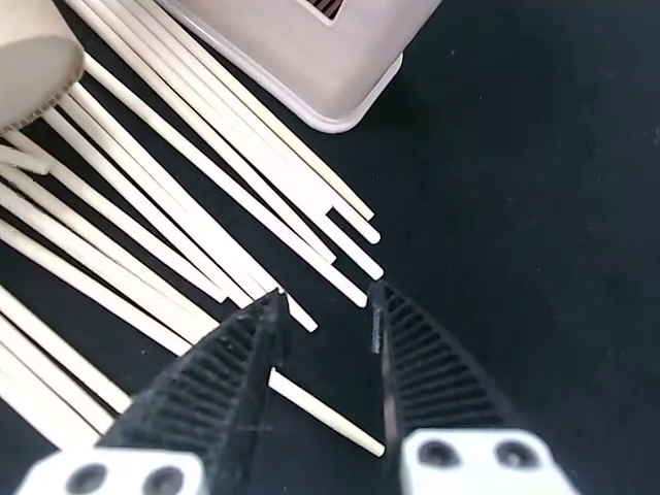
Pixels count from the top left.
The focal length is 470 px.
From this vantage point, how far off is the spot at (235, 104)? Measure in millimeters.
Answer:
Close to 201 millimeters.
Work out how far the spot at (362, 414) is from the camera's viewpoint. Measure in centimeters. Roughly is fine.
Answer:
Roughly 19 centimeters from the viewpoint.
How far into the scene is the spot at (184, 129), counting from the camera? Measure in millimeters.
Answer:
Depth: 195 millimeters.
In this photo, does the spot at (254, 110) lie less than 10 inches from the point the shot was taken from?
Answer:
yes
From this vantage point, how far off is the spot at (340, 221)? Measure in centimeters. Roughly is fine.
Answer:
Close to 20 centimeters.
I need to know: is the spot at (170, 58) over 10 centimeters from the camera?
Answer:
yes
